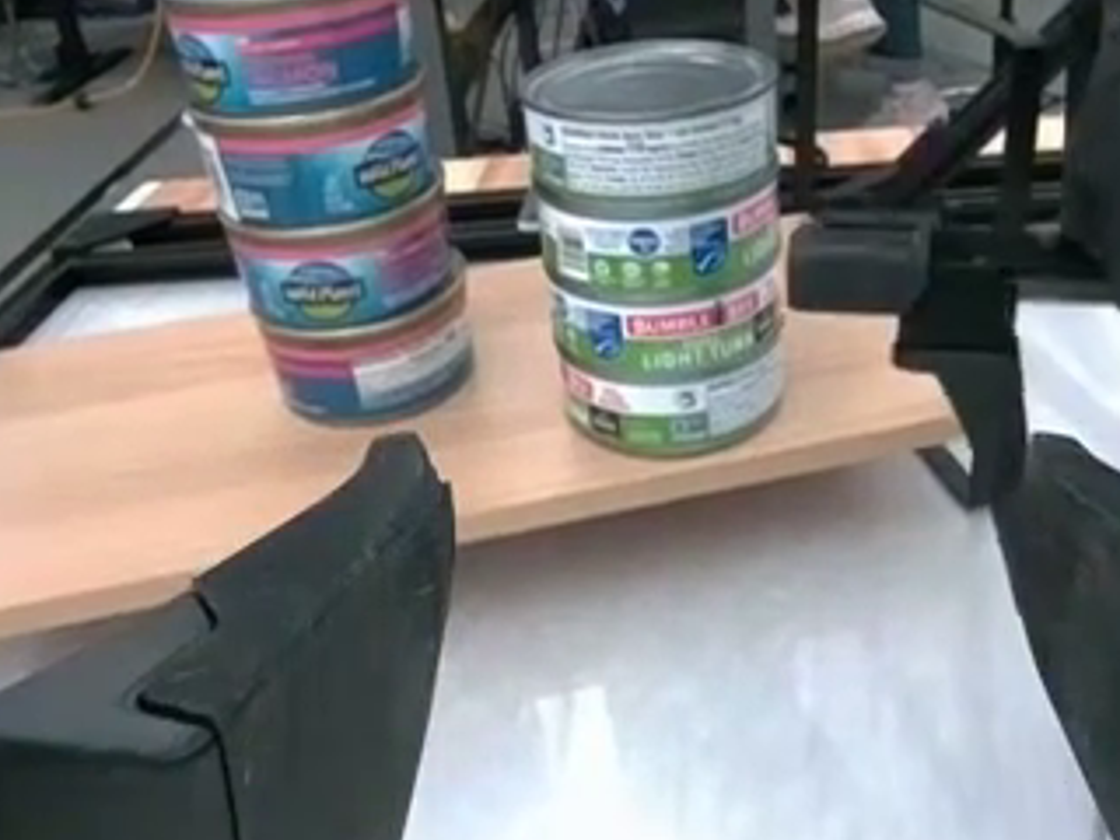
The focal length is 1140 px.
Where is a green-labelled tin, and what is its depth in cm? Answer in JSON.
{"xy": [694, 418], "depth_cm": 39.1}
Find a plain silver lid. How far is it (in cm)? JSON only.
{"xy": [649, 82], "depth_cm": 36.5}
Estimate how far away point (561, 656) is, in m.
0.388
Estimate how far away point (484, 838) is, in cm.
32.7
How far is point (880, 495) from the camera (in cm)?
45.0
